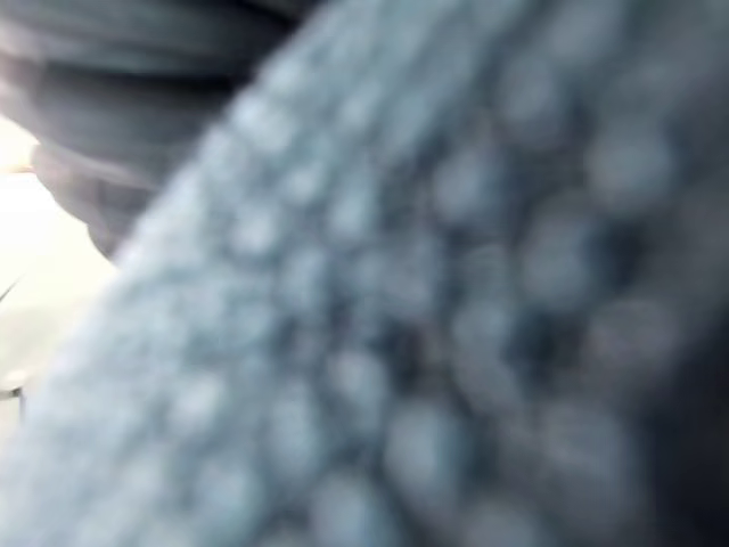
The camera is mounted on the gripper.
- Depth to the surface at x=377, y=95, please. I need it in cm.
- It's about 2.9 cm away.
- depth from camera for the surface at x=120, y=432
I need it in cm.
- Close to 3.0 cm.
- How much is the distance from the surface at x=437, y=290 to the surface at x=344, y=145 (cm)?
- Roughly 1.6 cm.
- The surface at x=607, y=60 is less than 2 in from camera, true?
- Yes
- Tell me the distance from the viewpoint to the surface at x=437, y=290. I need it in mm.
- The camera is 24 mm from the surface at x=437, y=290.
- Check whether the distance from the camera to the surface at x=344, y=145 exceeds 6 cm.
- No
